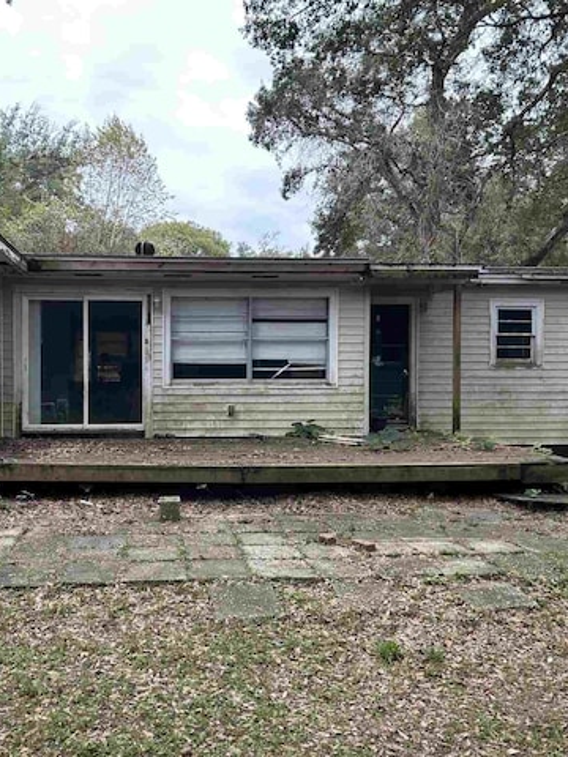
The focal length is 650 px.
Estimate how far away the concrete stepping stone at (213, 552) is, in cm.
460.2
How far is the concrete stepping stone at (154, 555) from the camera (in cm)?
456.2
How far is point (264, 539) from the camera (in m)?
5.000
